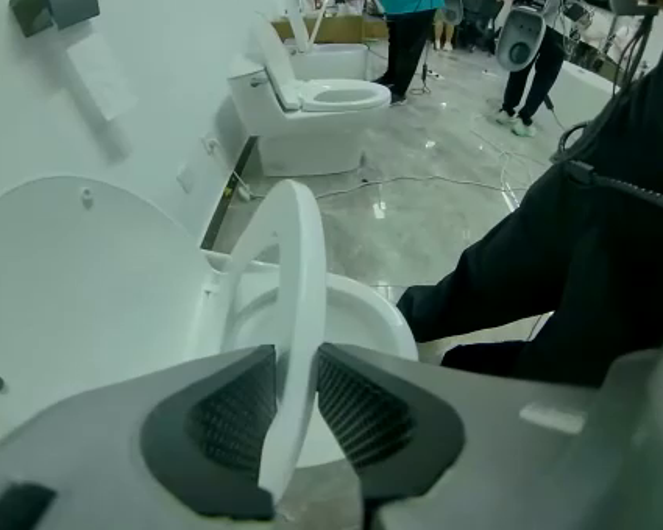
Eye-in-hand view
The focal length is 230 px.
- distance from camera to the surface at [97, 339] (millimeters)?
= 213
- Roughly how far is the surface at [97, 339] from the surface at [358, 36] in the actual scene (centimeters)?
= 231.3
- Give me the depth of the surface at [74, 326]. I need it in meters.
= 0.183
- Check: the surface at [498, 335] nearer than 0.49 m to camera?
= no
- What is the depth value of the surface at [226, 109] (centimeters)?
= 100.2
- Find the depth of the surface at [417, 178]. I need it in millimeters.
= 1202
